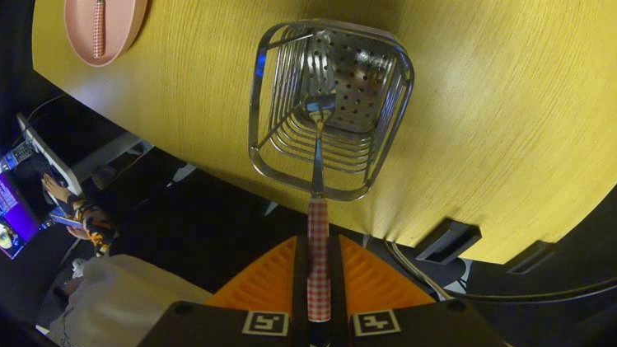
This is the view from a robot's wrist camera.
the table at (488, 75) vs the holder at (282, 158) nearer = The table
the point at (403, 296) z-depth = 0.09 m
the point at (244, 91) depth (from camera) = 0.24 m
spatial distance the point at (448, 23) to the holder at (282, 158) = 0.21 m
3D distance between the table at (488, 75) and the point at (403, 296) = 0.20 m
